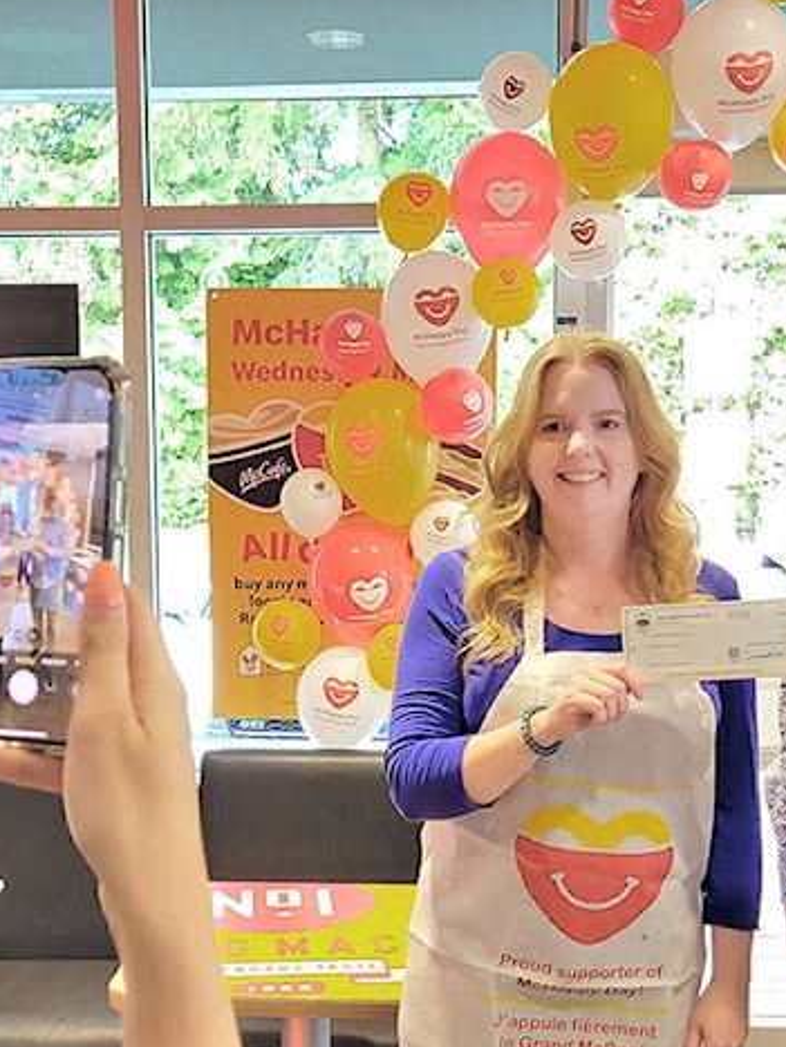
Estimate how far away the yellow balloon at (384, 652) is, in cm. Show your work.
Opposite edges: (396, 621), (386, 691)
Real size ≈ 15.9 cm
Size in pixels = √((396 − 386)² + (691 − 621)²) = 71 px
Focal length ≈ 1480 px
Depth = focal length × real size / size in pixels = 1480 × 15.9 / 71 = 331.4 cm
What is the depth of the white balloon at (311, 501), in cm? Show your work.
Opposite edges: (313, 468), (313, 543)
Real size ≈ 17.1 cm
Size in pixels = 543 − 468 = 75 px
Depth = focal length × real size / size in pixels = 1480 × 17.1 / 75 = 337.4 cm
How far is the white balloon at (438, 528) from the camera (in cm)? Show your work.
Opposite edges: (429, 501), (429, 561)
Real size ≈ 13.1 cm
Size in pixels = 561 − 501 = 60 px
Depth = focal length × real size / size in pixels = 1480 × 13.1 / 60 = 323.1 cm
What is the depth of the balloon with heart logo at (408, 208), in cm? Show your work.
Opposite edges: (411, 172), (411, 253)
Real size ≈ 17.3 cm
Size in pixels = 253 − 172 = 81 px
Depth = focal length × real size / size in pixels = 1480 × 17.3 / 81 = 316.1 cm
